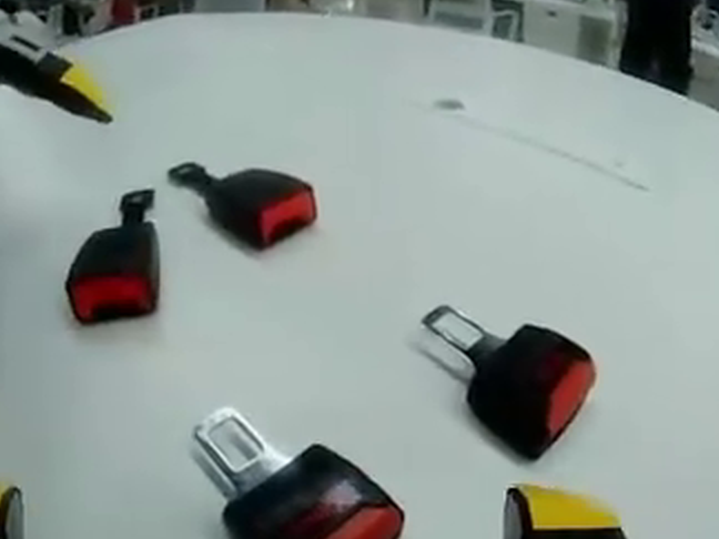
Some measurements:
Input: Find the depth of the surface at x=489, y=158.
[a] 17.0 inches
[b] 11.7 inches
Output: a
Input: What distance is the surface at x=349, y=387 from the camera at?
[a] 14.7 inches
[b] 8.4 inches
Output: b
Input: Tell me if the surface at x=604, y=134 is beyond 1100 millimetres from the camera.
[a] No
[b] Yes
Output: a
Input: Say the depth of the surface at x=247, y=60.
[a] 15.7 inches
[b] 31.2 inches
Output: b
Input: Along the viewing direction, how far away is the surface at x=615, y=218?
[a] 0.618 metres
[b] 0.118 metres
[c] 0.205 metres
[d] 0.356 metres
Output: d
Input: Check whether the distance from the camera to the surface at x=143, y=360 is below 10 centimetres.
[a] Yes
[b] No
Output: b
